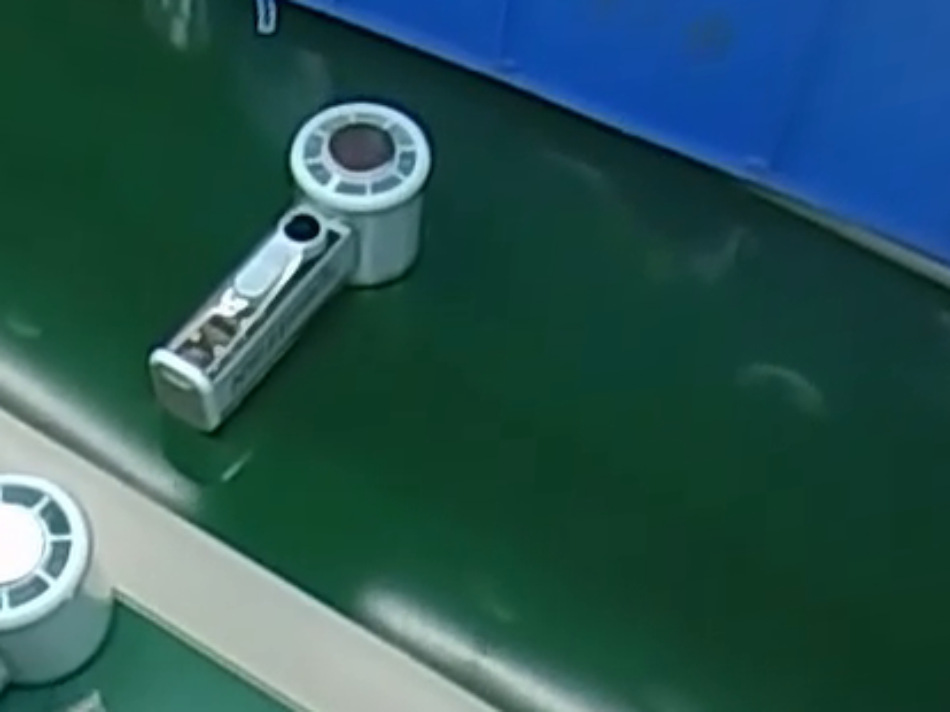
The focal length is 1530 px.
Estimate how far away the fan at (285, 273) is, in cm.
64.9
